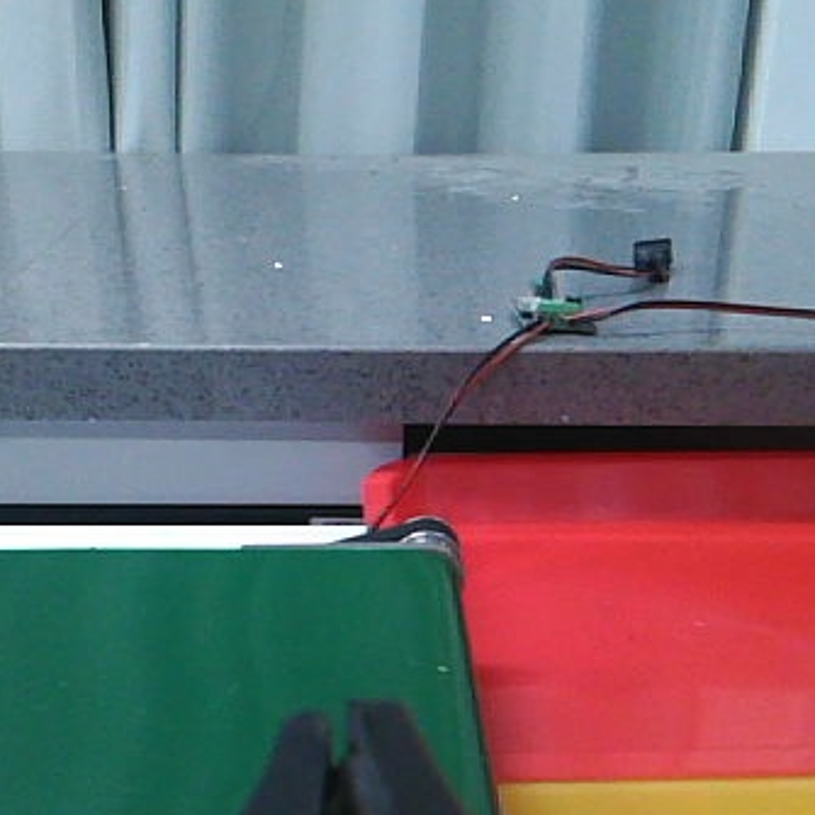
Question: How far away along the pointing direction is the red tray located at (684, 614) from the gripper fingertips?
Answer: 36.4cm.

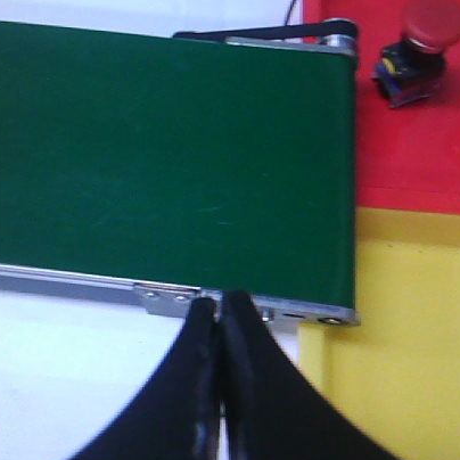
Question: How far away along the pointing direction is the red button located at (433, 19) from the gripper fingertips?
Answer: 24.6cm.

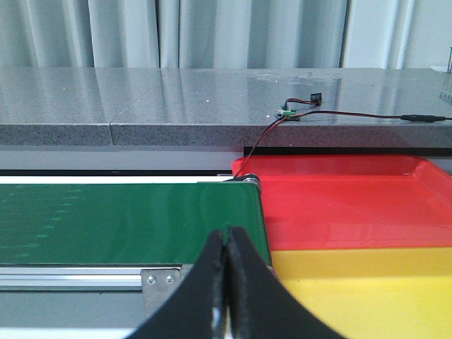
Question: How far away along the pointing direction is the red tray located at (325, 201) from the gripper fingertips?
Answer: 36.6cm.

